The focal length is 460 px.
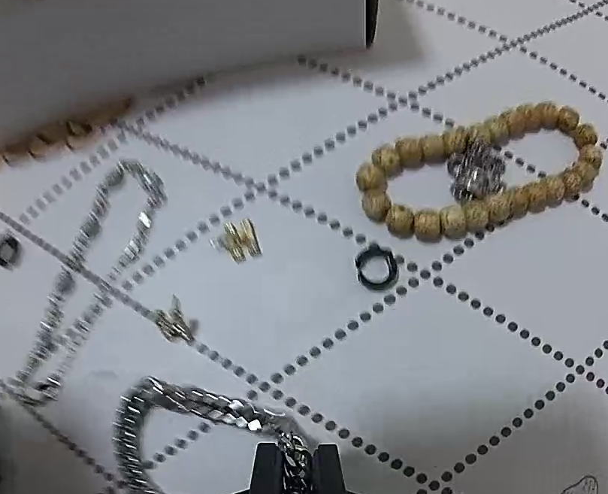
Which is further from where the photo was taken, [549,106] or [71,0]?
[549,106]

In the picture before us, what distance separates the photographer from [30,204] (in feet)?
0.577

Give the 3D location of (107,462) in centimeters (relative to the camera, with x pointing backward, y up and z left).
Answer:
(-14.0, -7.3, 7.0)

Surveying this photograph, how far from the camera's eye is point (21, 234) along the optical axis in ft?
0.564

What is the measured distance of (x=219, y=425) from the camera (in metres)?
0.141

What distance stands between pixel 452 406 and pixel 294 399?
5.1 centimetres

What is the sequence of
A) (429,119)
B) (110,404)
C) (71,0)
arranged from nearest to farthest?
(71,0)
(110,404)
(429,119)

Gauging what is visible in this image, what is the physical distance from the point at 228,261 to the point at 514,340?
0.100m

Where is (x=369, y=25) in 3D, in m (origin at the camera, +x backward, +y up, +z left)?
(-0.168, 0.089, -0.025)

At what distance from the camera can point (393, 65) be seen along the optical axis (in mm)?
177

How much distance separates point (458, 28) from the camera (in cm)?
18.1

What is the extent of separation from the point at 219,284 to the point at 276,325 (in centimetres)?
2.4

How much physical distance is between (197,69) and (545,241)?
0.148 metres

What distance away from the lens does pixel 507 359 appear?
13.8 cm

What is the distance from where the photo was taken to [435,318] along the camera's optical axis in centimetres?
14.5

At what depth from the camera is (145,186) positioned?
0.559 ft

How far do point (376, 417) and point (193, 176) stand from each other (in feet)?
0.352

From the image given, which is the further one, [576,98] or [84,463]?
[576,98]

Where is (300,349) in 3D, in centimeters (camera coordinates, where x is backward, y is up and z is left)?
(-14.6, -3.3, 0.1)

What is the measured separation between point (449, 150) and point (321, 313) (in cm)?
7.5

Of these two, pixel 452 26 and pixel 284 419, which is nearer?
pixel 284 419

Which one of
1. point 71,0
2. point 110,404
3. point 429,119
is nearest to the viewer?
point 71,0

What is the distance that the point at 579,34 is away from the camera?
0.581 feet
